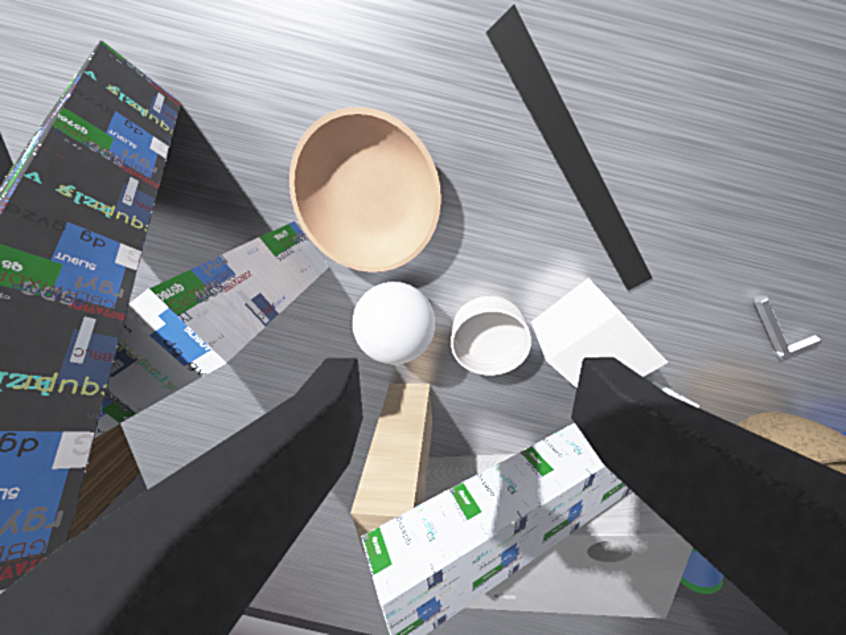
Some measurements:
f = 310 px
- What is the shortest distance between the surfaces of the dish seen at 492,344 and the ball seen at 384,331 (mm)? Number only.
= 14
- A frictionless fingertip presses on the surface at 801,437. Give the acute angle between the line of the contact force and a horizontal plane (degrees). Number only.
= 7
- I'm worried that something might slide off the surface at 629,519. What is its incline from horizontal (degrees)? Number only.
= 90
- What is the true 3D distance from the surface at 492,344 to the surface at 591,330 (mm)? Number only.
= 79
